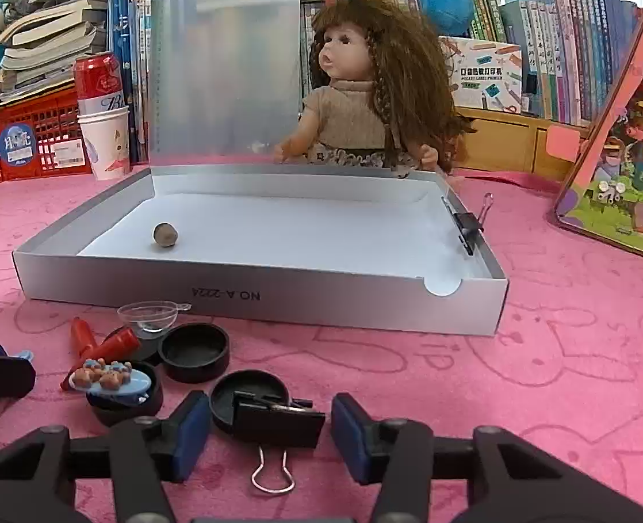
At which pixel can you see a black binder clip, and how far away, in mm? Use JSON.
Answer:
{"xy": [280, 422], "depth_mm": 131}

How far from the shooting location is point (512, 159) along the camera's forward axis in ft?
1.766

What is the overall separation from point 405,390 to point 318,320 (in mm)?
63

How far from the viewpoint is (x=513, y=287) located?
0.905ft

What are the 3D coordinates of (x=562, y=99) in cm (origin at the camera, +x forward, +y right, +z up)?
(50.9, 34.6, 23.4)

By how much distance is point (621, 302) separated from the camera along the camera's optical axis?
26.1 centimetres

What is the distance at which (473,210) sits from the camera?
1.385 ft

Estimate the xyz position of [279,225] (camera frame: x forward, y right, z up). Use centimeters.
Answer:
(35.5, -3.4, 3.0)

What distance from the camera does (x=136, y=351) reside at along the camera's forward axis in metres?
0.183

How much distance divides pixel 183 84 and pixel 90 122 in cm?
14.5

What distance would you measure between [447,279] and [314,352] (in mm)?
112

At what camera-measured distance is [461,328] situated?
22.2 centimetres

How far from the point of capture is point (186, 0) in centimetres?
52.4

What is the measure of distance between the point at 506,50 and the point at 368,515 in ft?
1.880

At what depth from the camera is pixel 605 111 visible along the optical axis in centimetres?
31.9

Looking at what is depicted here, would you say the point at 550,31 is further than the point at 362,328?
Yes

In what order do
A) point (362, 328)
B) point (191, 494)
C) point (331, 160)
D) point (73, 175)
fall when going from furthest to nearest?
point (73, 175)
point (331, 160)
point (362, 328)
point (191, 494)

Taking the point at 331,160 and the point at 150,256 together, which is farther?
the point at 331,160
